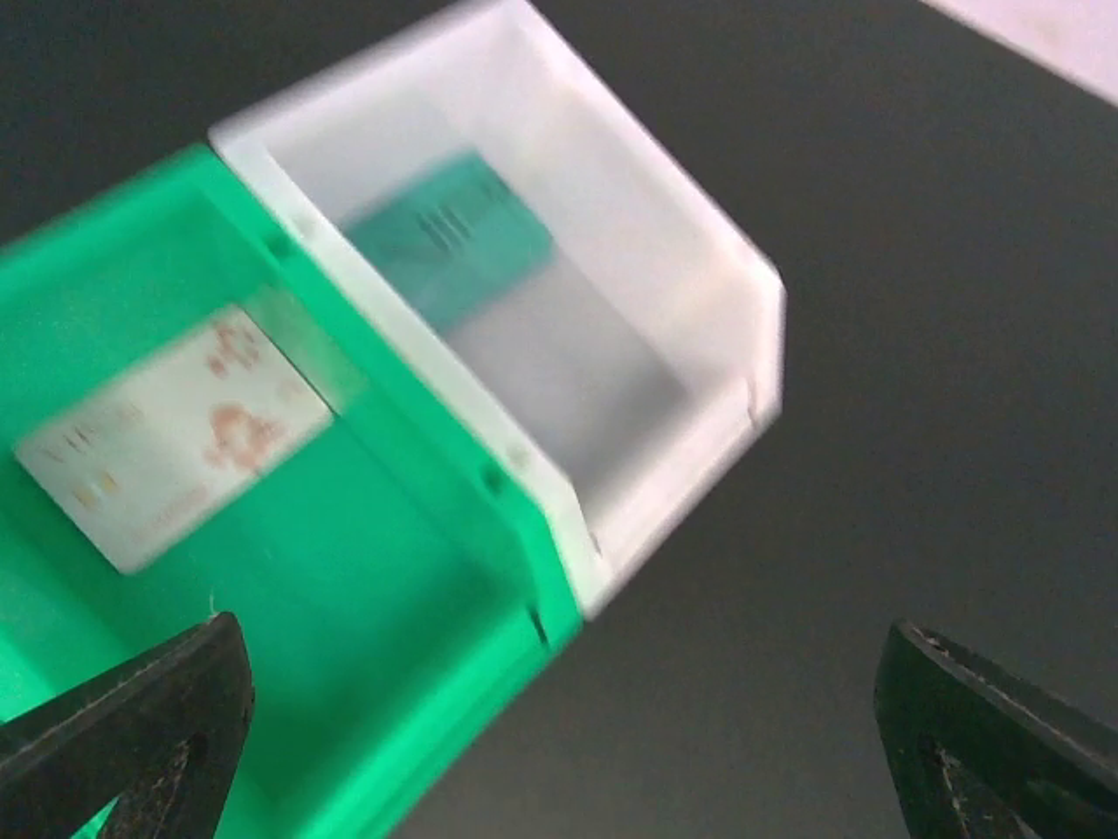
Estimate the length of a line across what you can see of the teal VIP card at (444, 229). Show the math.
Actual size ~ 5.8 cm
Opposite edges: (411, 183), (494, 298)
Size in pixels = sqrt((494 - 411)**2 + (298 - 183)**2) = 142 px
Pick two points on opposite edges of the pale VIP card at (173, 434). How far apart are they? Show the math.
Actual size ~ 5.8 cm
Opposite edges: (127, 371), (224, 503)
Size in pixels = sqrt((224 - 127)**2 + (503 - 371)**2) = 164 px
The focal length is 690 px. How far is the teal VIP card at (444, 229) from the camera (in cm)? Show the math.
Depth = focal length * actual size / size in pixels = 690 * 5.8 / 142 = 28.2 cm
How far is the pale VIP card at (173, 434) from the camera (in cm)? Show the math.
Depth = focal length * actual size / size in pixels = 690 * 5.8 / 164 = 24.4 cm
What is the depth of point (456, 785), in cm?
24.0
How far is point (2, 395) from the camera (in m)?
0.20
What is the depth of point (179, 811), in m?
0.08
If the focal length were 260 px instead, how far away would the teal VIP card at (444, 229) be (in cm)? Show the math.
Depth = focal length * actual size / size in pixels = 260 * 5.8 / 142 = 10.6 cm
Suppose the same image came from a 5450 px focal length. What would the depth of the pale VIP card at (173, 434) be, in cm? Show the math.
Depth = focal length * actual size / size in pixels = 5450 * 5.8 / 164 = 192.7 cm
